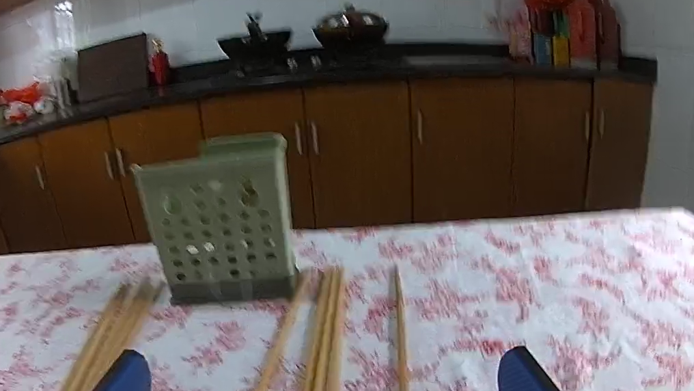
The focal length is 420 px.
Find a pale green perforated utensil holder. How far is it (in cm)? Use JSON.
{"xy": [216, 209], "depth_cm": 34.9}
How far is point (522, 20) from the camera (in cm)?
167.7
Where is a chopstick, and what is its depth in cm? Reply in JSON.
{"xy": [272, 360], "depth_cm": 30.8}
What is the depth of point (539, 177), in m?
1.526
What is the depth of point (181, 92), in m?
1.403
